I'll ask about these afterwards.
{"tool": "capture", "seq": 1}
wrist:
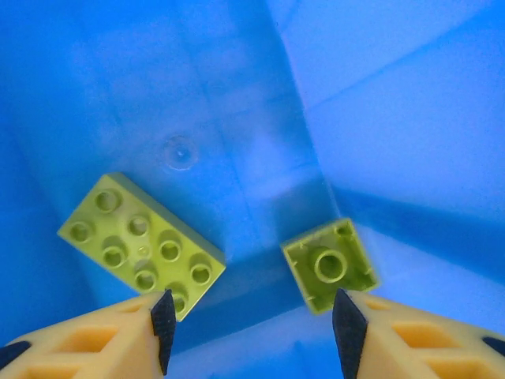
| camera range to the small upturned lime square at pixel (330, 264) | 0.14 m |
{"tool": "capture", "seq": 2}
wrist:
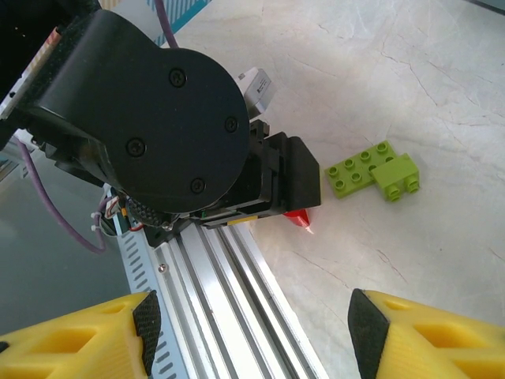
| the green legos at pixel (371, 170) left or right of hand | Right |
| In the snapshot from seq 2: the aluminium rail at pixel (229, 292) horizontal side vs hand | Left |
